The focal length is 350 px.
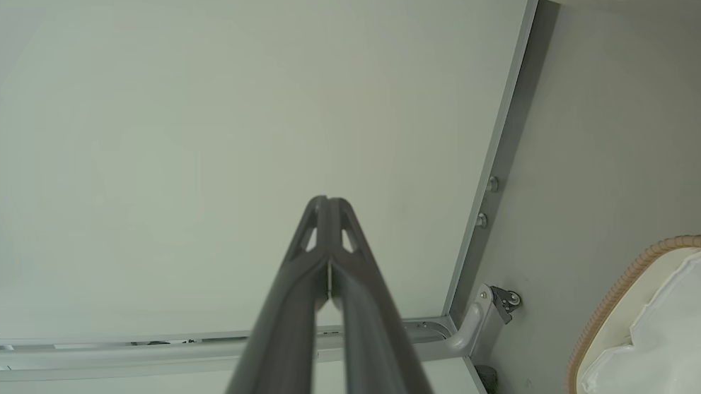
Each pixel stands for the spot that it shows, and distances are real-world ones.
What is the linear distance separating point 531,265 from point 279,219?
539 mm

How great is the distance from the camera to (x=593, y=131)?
598 millimetres

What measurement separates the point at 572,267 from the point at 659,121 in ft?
0.930

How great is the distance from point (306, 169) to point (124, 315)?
0.586 metres

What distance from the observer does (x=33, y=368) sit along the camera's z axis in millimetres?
718

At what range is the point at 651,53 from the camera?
0.494 metres

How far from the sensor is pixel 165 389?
72.0cm

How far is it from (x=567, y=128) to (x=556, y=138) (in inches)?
1.20

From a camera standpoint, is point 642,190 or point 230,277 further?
point 230,277

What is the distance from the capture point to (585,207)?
623 mm

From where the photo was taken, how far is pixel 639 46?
50.7 cm

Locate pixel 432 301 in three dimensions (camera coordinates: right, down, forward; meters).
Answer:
(0.220, 0.283, 0.982)

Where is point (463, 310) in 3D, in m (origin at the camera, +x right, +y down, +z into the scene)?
(0.322, 0.326, 1.045)

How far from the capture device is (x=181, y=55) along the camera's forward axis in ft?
1.808

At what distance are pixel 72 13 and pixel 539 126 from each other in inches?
33.95

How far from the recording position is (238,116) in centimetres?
62.6

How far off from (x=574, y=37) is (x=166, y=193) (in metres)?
0.814

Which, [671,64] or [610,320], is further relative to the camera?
[671,64]

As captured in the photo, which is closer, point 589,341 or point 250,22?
point 589,341

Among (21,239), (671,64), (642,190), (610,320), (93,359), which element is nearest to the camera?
(610,320)

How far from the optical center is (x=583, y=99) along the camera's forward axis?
0.612 meters

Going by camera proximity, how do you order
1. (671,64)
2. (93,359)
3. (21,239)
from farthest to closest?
(93,359) → (21,239) → (671,64)

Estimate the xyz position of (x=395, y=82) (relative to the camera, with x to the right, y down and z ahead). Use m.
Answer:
(0.083, -0.215, 0.648)
